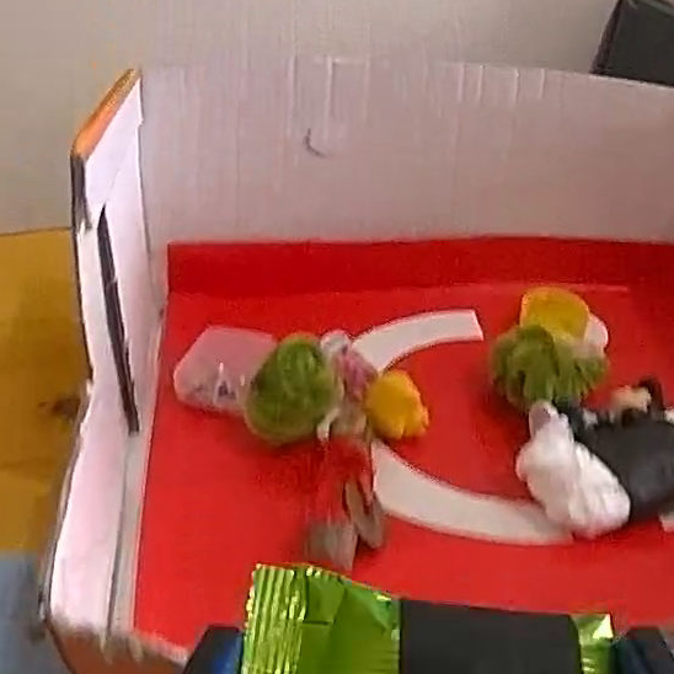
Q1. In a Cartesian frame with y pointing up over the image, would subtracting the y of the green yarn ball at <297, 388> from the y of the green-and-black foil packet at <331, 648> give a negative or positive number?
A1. negative

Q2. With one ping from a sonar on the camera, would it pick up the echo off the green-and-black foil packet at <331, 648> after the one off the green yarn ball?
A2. no

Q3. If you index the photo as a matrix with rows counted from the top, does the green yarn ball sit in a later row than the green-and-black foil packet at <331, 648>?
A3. no

